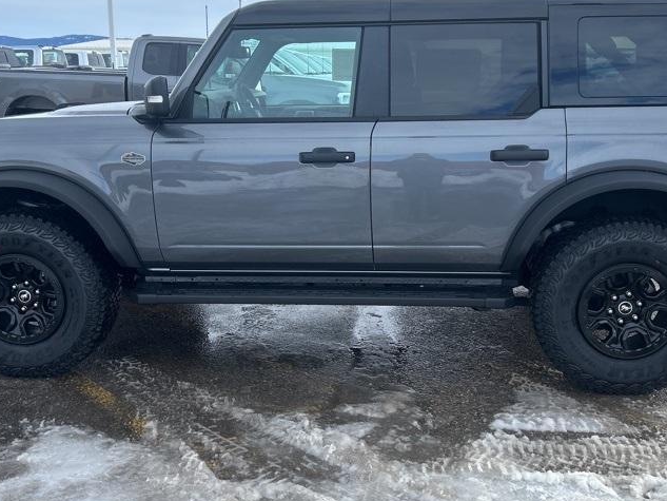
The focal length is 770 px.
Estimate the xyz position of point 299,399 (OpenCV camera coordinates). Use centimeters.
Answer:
(-16, 72, 379)

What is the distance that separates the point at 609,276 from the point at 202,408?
6.70ft

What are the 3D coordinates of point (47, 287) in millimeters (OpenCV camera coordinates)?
(-1492, 190, 4077)

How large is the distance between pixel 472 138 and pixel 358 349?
150 centimetres

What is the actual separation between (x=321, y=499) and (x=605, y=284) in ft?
5.73

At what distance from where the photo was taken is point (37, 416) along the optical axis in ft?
12.0

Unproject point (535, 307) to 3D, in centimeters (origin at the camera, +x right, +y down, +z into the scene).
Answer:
(99, 28, 376)

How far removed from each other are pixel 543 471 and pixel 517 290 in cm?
188

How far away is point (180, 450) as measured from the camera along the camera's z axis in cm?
329

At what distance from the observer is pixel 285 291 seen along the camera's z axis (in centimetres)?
394

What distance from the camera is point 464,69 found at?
12.2 feet

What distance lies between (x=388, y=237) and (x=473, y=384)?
90 cm

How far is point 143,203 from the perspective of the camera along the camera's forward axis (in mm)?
3898

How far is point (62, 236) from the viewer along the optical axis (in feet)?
13.0

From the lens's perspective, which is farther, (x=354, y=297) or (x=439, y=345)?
(x=439, y=345)

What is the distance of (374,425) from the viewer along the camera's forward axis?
3.51 metres

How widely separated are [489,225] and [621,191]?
674mm

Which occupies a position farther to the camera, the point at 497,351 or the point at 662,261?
the point at 497,351

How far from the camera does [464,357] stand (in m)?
4.36

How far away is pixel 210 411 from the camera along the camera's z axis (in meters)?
3.67

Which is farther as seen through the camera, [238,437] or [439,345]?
[439,345]
